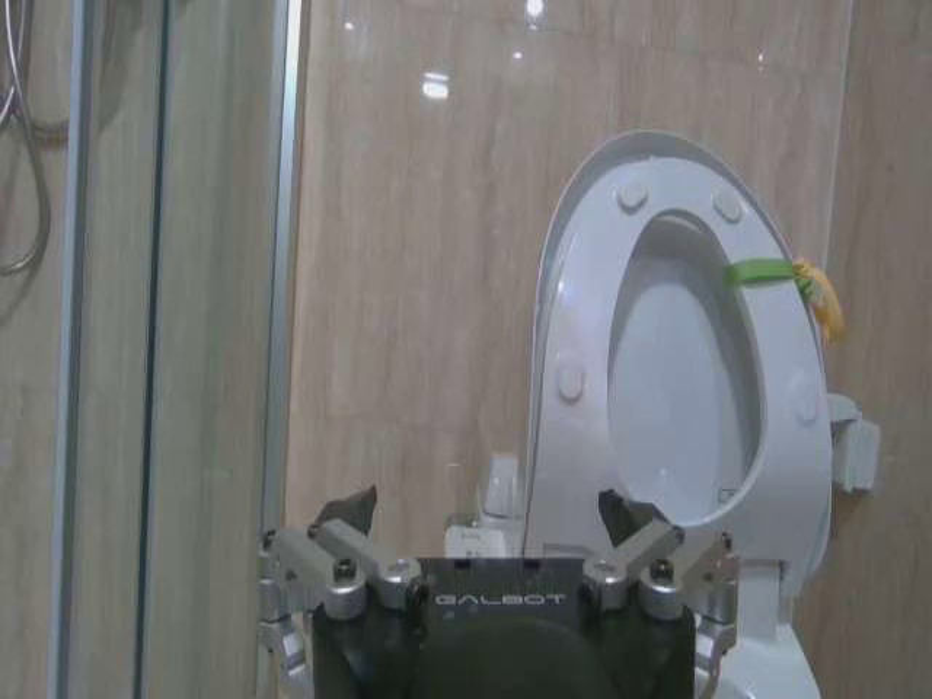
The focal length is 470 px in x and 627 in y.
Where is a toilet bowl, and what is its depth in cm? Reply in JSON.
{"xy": [677, 382], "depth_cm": 65.3}
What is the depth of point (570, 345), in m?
0.568
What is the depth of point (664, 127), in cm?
91.7
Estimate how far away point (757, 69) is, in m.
0.924
